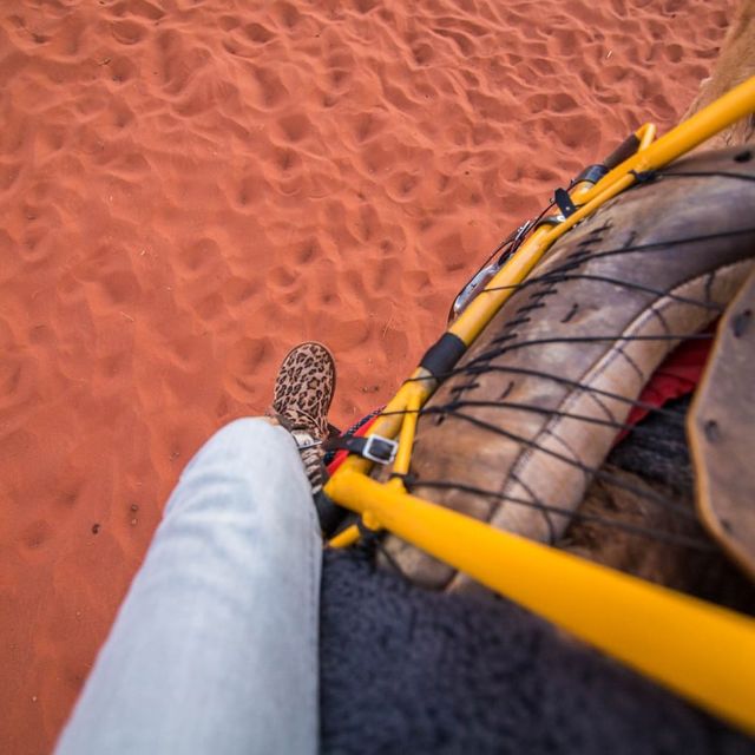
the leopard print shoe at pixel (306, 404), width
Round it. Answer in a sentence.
I'd say 12 cm.

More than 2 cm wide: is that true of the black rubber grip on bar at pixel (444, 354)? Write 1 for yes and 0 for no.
1

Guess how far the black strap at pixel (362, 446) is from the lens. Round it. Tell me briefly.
79 cm, roughly.

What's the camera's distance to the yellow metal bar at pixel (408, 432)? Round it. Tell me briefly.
Around 79 cm.

